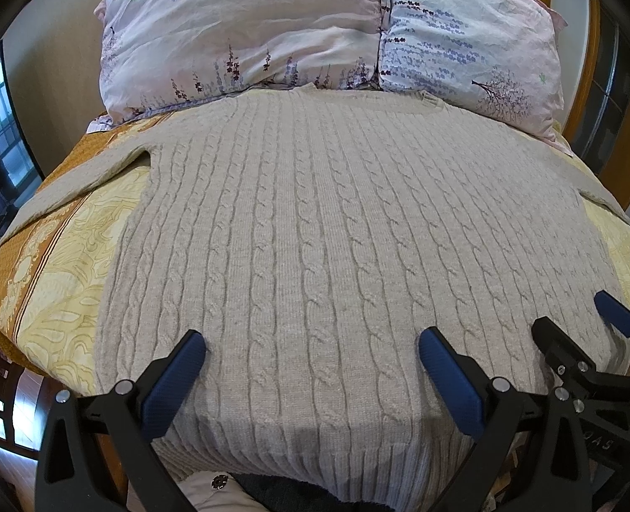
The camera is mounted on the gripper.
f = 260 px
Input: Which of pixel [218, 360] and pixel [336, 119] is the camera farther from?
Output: pixel [336, 119]
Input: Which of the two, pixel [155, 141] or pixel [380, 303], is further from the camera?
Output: pixel [155, 141]
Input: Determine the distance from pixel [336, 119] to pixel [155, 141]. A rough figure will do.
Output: 199mm
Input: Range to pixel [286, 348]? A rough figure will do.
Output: 104mm
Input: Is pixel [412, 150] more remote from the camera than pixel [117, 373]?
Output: yes
